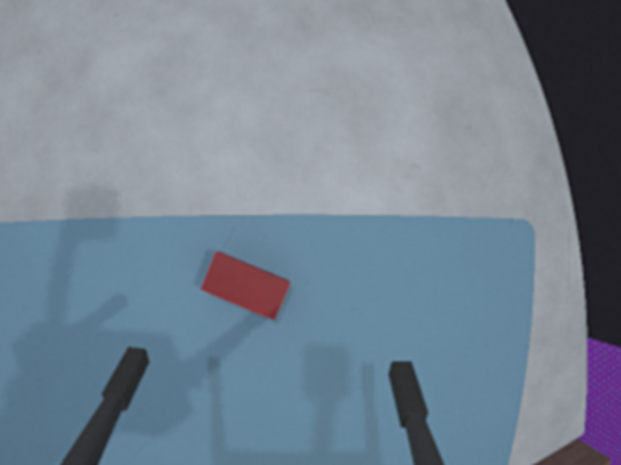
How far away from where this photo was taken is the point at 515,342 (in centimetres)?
27.9

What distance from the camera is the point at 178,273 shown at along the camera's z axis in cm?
24.7

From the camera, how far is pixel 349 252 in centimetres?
26.2

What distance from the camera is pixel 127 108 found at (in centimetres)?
24.7

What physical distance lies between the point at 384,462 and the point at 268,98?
29.5 centimetres

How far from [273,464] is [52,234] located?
24.3cm

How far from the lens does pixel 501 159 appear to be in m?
0.282

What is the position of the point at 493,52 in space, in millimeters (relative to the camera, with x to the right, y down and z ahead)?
(164, -161, 286)

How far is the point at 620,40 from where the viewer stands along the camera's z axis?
33.4 centimetres

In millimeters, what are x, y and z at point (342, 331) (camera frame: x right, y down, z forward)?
(23, 69, 260)

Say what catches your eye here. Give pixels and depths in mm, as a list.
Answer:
- block [246, 284]: 232 mm

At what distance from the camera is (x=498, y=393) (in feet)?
0.906

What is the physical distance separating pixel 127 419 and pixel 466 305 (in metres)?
0.274

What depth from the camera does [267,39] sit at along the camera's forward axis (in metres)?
0.261
